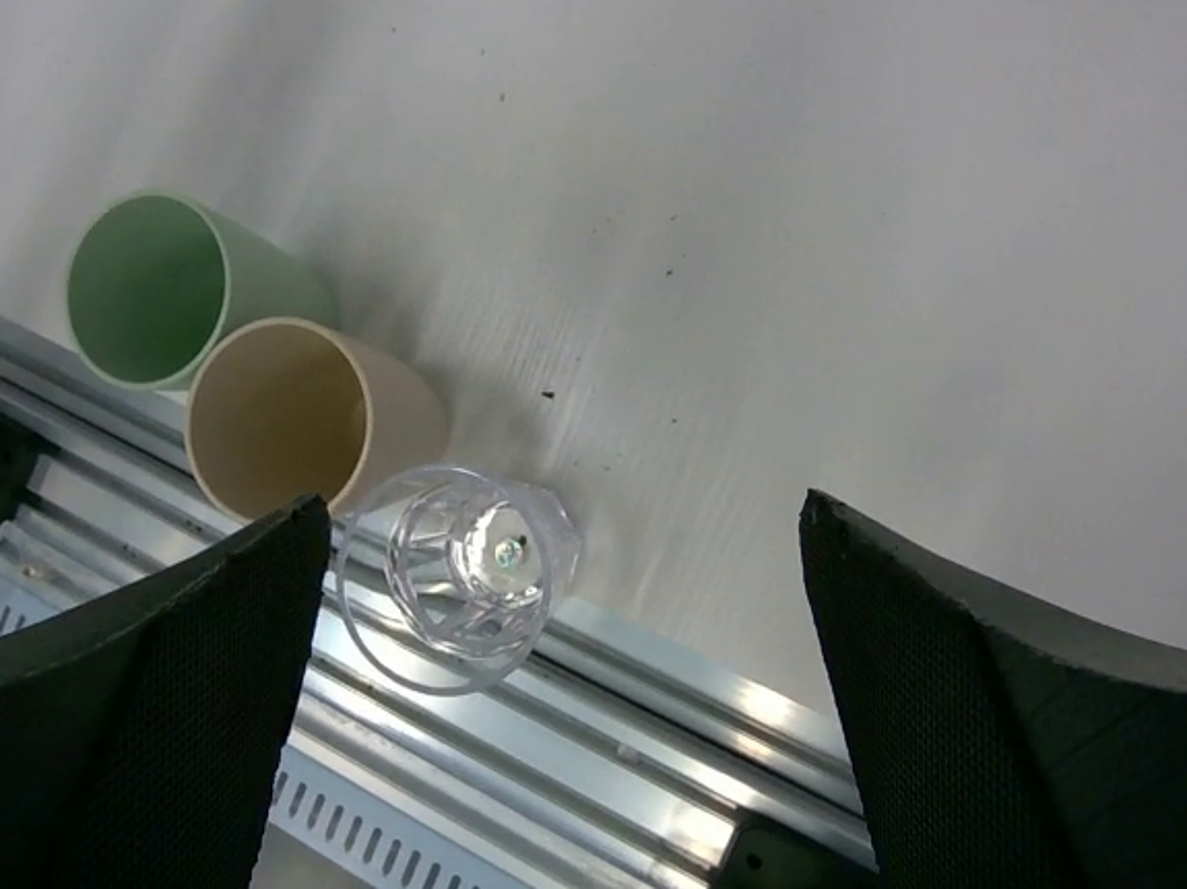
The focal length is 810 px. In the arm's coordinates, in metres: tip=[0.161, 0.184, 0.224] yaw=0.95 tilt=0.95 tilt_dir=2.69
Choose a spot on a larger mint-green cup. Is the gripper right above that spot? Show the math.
Larger mint-green cup: pixel (168, 275)
Where the gripper would land: (675, 475)
Error right in the image ≈ -0.215 m
Error up in the image ≈ 0.089 m
Image right, in the arm's axes = (cos(yaw), sin(yaw)) = (cos(0.95), sin(0.95)) = (0.582, 0.813)
Image up, in the arm's axes = (-sin(yaw), cos(yaw)) = (-0.813, 0.582)
Move = error right × image right + error up × image up = -0.215 × (0.582, 0.813) + 0.089 × (-0.813, 0.582) = (-0.197, -0.123) m
Goal = tip + move = (0.161, 0.184) + (-0.197, -0.123) = (-0.036, 0.061) m
Length of the move = √((-0.197)² + (-0.123)²) = 0.232 m
Lined up (within 0.02 m)? 0.232 ≥ 0.02, so no
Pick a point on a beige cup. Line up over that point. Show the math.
Beige cup: pixel (300, 409)
Where the gripper would land: (675, 475)
Error right in the image ≈ -0.160 m
Error up in the image ≈ 0.029 m
Image right, in the arm's axes = (cos(yaw), sin(yaw)) = (cos(0.95), sin(0.95)) = (0.582, 0.813)
Image up, in the arm's axes = (-sin(yaw), cos(yaw)) = (-0.813, 0.582)
Move = error right × image right + error up × image up = -0.160 × (0.582, 0.813) + 0.029 × (-0.813, 0.582) = (-0.117, -0.113) m
Goal = tip + move = (0.161, 0.184) + (-0.117, -0.113) = (0.044, 0.071) m
Length of the move = √((-0.117)² + (-0.113)²) = 0.163 m
Lined up already (within 0.02 m)? 0.163 ≥ 0.02, so no
